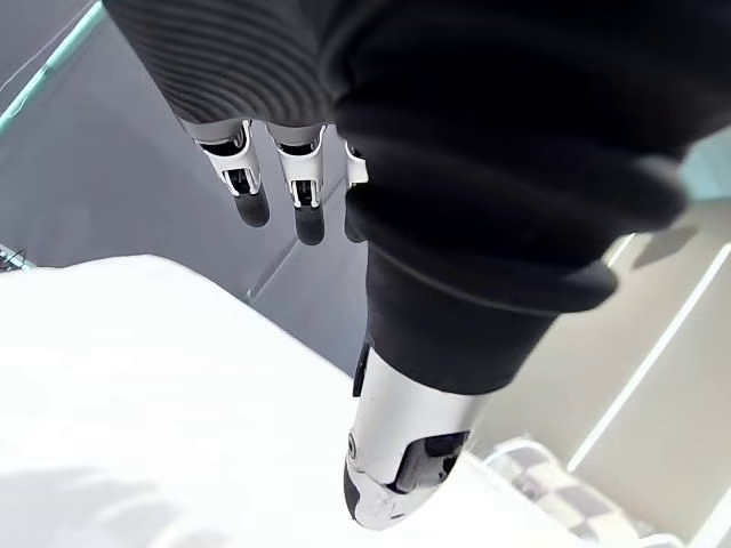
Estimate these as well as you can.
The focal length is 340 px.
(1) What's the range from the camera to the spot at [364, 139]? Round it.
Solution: Its depth is about 2 in.
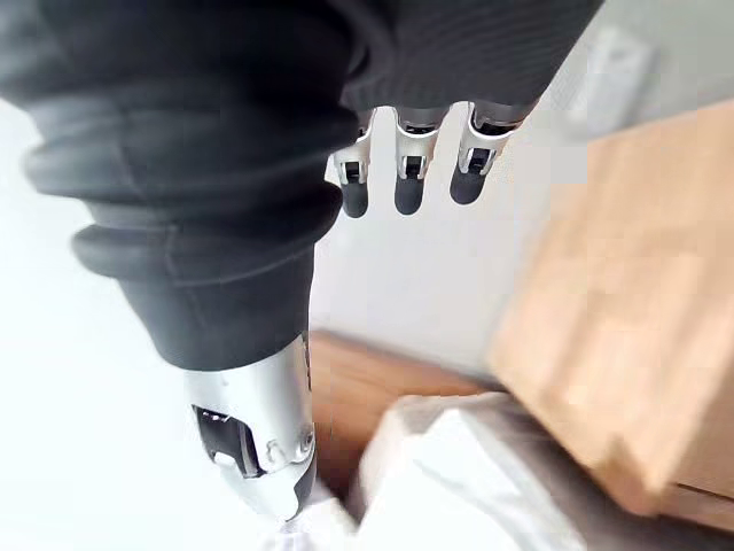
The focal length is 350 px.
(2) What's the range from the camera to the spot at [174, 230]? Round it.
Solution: Its depth is about 2 in.
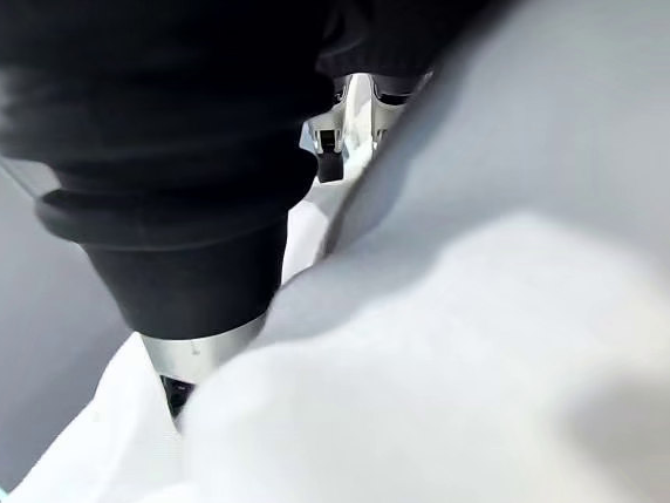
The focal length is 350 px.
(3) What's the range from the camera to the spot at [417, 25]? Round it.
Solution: Its depth is about 3 in.
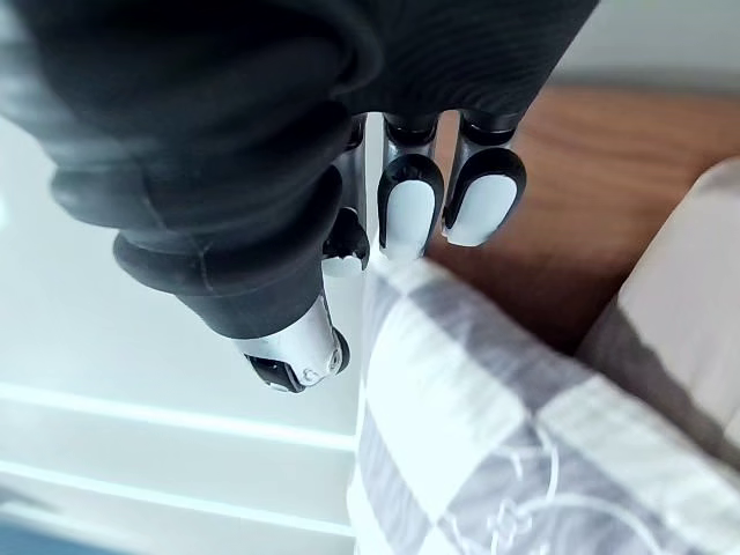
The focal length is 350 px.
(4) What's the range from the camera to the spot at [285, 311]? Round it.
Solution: Its depth is about 3 in.
